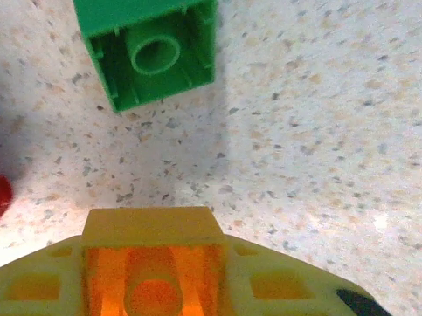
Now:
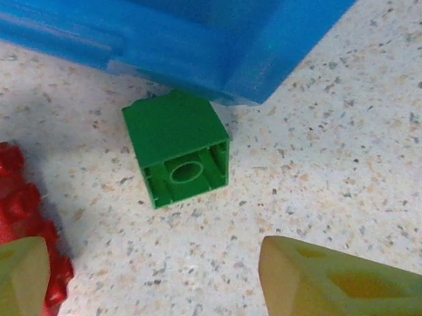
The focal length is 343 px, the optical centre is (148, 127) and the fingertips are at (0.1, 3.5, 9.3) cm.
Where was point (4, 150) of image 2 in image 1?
out of view
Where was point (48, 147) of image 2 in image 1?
out of view
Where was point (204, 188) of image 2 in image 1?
[181, 84]
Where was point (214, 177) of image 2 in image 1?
[195, 69]
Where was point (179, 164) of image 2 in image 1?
[144, 39]
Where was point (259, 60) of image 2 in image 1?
out of view
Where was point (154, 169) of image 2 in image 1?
[107, 46]
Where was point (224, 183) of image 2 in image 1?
[209, 79]
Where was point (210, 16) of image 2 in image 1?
out of view
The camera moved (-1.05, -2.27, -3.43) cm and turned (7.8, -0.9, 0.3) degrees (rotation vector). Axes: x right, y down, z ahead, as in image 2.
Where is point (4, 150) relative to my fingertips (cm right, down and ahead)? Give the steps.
Same point in image 1: out of view, so can't triangulate
Depth by eye ≈ 12.3 cm
Right of the camera = (x - centre x) · depth / focal length = (4 - 148) · 12.3 / 343 = -5.2 cm
Down from the camera = (y - centre y) · depth / focal length = (150 - 127) · 12.3 / 343 = 0.8 cm
From the fingertips = (right, down, depth) - fingertips = (-5.2, 0.8, 12.3) - (0.1, 3.5, 9.3) = (-5.3, -2.7, 3.0) cm
Between the fingers? no
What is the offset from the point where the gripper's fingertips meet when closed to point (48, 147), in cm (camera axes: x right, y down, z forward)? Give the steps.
Same point in image 1: out of view, so can't triangulate
Depth by eye ≈ 14.0 cm
Right of the camera = (x - centre x) · depth / focal length = (48 - 148) · 14.0 / 343 = -4.1 cm
Down from the camera = (y - centre y) · depth / focal length = (147 - 127) · 14.0 / 343 = 0.8 cm
From the fingertips = (right, down, depth) - fingertips = (-4.1, 0.8, 14.0) - (0.1, 3.5, 9.3) = (-4.2, -2.7, 4.7) cm
Between the fingers? no
